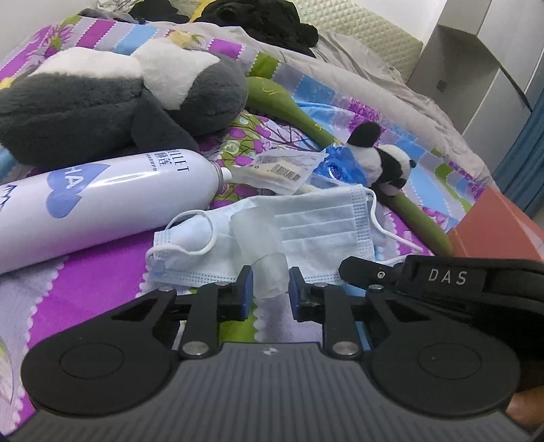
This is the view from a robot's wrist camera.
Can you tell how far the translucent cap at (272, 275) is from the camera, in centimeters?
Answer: 14.8
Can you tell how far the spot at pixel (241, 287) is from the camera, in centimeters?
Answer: 10.5
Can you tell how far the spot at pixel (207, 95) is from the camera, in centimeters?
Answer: 22.3
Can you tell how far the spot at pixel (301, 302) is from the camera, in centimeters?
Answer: 9.9
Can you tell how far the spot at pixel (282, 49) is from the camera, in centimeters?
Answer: 61.6
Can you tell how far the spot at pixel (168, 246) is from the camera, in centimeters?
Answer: 14.3
